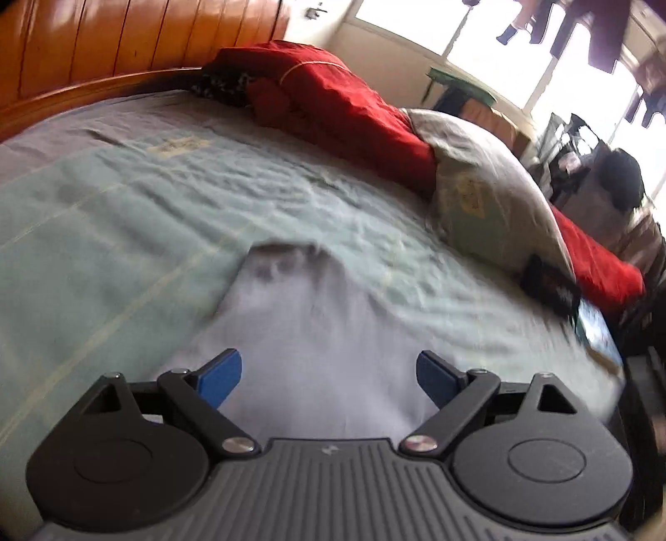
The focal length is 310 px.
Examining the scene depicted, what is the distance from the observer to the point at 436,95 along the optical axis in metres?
1.583

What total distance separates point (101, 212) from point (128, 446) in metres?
0.303

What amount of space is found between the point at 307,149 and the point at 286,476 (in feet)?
2.212

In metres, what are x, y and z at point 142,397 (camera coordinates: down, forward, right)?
(0.035, 0.078, -0.057)

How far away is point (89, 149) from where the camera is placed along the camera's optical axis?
32.2 cm

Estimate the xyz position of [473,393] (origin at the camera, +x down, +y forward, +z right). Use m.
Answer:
(0.032, 0.078, 0.041)

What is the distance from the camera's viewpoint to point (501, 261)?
59.6 centimetres

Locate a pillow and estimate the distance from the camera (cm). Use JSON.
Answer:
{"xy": [491, 187], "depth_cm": 60.9}

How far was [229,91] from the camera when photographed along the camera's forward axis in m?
0.689

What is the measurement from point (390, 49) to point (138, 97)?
1981 millimetres

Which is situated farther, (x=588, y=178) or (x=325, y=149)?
(x=588, y=178)

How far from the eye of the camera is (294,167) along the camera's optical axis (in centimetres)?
53.6

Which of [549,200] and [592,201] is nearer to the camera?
[592,201]

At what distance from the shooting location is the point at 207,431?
0.064 metres

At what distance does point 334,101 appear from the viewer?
631 mm

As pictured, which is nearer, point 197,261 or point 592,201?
point 197,261

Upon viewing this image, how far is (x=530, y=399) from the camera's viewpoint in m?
0.070

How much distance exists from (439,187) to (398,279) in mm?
356
